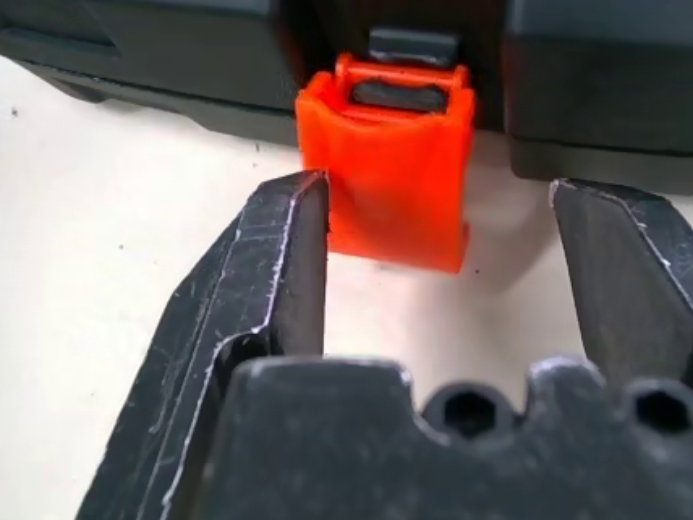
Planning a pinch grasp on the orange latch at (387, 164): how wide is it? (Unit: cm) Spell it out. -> Three centimetres.
